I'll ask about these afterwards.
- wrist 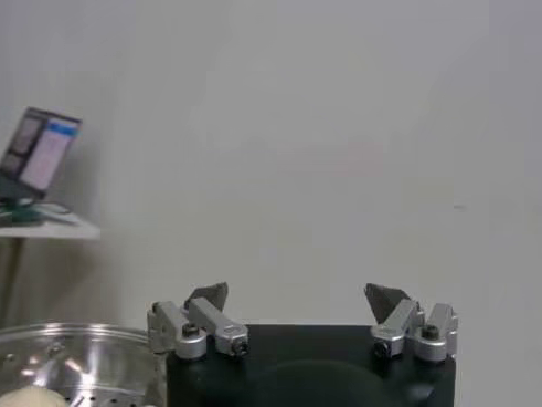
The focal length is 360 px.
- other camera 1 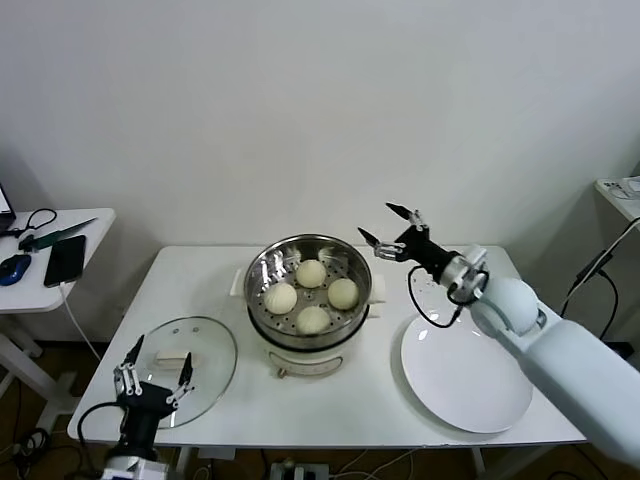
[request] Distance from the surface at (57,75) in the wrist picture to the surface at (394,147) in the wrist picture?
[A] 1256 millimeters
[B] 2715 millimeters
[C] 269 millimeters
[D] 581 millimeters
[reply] A
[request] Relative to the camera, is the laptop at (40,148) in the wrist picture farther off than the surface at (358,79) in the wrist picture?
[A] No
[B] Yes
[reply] B
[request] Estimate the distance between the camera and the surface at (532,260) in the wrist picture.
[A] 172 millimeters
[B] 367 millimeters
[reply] B
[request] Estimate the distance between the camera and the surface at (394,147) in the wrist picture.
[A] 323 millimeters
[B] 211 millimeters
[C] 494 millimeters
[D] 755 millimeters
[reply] C
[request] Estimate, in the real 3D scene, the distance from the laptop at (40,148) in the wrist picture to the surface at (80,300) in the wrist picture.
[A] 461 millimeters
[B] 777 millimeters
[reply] A
